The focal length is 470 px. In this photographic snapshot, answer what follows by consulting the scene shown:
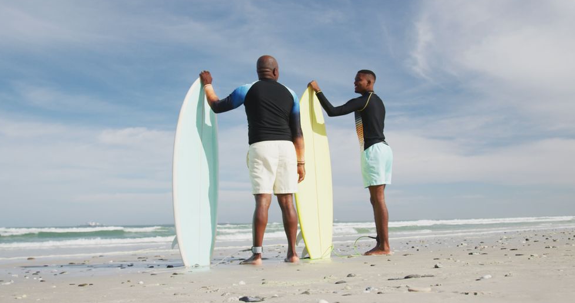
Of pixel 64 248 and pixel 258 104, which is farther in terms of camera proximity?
pixel 64 248

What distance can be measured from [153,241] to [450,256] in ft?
34.0

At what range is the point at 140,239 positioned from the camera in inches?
598

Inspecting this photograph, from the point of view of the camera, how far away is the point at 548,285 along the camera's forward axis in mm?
2375

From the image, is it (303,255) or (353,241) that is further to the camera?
(353,241)

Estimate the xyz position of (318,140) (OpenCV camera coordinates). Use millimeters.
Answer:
(366, -135, 5487)

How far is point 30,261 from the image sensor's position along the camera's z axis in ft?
22.9

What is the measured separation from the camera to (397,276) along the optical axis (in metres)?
3.08

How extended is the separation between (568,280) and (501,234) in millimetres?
11016

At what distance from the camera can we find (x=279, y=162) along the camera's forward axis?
4443 mm

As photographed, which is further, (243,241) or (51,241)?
(51,241)

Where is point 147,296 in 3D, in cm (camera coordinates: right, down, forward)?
(-79, 82, 267)

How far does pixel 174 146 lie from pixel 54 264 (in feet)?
8.96

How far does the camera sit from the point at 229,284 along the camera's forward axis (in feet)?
10.0

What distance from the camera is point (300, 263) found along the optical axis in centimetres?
437

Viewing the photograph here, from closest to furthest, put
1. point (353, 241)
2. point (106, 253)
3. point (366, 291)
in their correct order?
point (366, 291) < point (106, 253) < point (353, 241)

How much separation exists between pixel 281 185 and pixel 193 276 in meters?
1.26

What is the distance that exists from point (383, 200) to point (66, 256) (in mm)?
5697

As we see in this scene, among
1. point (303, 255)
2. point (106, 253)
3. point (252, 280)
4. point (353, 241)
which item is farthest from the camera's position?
point (353, 241)

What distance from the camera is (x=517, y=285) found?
2433mm

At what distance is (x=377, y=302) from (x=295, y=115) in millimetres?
2754

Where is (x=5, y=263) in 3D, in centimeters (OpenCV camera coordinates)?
(-394, 156, 660)

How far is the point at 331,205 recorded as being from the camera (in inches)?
214
